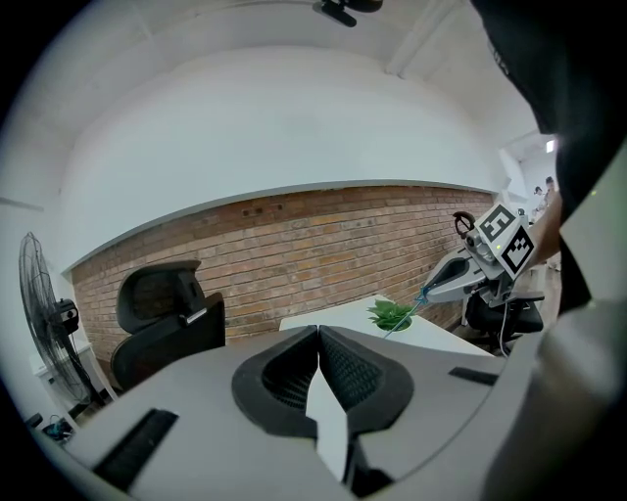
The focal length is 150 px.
### How much distance separates the camera from the spot at pixel x=219, y=278?
a: 42.9 inches b: 28.8 inches c: 19.3 inches
b

### How much distance separates the camera from the spot at pixel x=442, y=219?
a: 88.7 inches b: 41.9 inches
b

### How much distance separates the camera from the spot at pixel x=357, y=279?
a: 83.7 inches b: 54.0 inches c: 34.9 inches d: 22.5 inches
c

